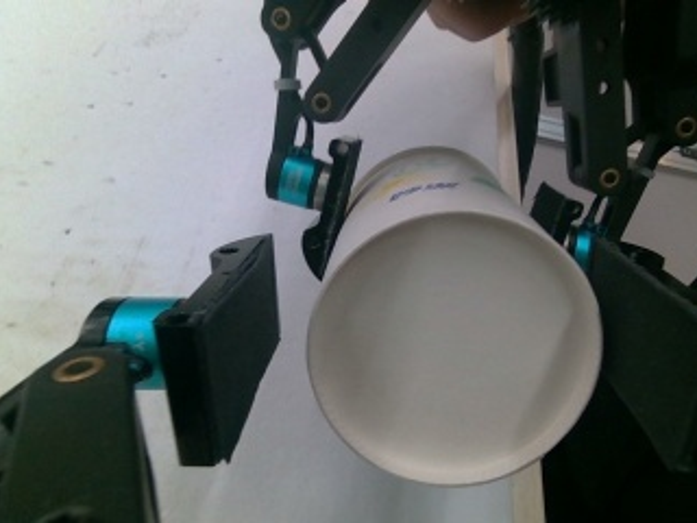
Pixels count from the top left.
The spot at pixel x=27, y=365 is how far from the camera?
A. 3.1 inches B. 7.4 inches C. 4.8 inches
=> B.
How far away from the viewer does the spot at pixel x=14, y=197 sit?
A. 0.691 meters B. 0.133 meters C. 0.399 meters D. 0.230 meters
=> D.
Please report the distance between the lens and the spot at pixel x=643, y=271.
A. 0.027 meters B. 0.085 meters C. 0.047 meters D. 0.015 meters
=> B.
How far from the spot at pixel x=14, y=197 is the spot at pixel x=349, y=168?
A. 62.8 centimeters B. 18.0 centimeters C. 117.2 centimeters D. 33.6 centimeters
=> B.
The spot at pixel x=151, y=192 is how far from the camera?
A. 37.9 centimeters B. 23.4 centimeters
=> B.
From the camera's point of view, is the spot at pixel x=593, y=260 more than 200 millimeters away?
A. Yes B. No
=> B.
